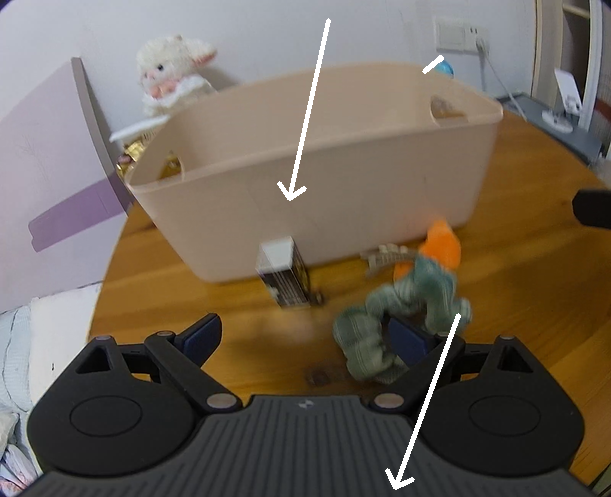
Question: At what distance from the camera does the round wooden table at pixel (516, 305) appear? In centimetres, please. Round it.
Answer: 18

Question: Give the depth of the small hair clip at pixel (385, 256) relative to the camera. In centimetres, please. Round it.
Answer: 21

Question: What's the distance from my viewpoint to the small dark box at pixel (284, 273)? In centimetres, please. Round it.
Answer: 19

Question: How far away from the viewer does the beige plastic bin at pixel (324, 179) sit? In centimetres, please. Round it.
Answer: 16

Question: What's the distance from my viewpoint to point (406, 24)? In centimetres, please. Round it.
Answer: 45

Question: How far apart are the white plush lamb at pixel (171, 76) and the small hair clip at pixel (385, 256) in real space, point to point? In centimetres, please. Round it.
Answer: 44

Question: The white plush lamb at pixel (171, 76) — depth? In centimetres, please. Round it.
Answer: 38

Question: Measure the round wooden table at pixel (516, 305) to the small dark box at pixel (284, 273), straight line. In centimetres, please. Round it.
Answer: 18

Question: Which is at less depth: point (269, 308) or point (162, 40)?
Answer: point (269, 308)

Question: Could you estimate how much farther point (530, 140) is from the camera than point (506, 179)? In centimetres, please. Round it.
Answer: 6

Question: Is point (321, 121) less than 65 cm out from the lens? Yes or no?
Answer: Yes

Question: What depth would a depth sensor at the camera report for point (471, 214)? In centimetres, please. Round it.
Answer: 23

